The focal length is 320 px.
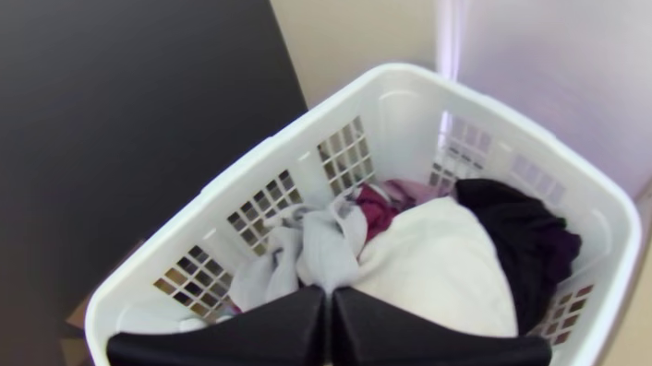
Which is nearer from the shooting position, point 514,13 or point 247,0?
point 514,13

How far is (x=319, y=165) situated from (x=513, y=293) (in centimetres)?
29.8

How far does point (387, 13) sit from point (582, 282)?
577mm

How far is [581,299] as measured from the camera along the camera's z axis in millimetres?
242

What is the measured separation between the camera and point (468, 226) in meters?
0.328

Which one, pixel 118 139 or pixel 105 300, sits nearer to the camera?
pixel 105 300

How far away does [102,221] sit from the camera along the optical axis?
0.743 meters

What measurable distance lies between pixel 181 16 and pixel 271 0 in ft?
0.900

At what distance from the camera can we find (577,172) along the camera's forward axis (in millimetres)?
285

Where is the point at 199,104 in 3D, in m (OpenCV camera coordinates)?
(-0.354, -0.225, 0.827)

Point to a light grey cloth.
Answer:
(326, 247)

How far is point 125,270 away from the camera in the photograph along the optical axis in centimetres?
30.7

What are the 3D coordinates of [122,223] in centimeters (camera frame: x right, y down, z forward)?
(-60.2, 10.9, 79.9)

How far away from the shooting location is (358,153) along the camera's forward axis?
474 millimetres

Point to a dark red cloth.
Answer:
[376,212]

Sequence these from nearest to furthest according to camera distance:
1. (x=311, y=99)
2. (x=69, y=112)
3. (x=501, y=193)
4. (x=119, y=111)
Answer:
(x=501, y=193) → (x=69, y=112) → (x=119, y=111) → (x=311, y=99)

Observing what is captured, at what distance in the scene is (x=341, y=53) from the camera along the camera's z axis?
30.72 inches

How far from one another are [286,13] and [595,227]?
86.6 centimetres

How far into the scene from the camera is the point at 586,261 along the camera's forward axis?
28.7 cm
